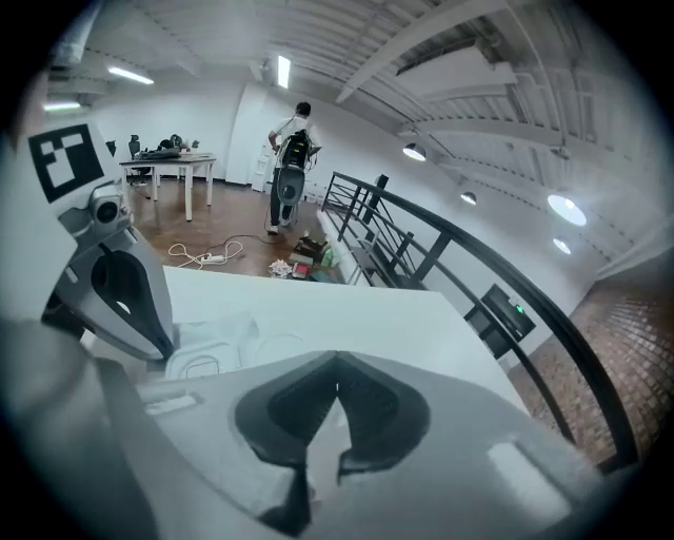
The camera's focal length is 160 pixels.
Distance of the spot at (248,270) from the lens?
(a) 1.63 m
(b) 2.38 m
(a)

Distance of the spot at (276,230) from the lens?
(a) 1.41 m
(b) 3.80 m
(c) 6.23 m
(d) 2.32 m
(d)

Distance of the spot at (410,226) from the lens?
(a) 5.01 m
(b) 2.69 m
(a)

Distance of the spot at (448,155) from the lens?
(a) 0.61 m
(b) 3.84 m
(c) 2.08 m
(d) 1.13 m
(b)

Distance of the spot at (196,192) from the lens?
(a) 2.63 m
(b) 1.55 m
(a)

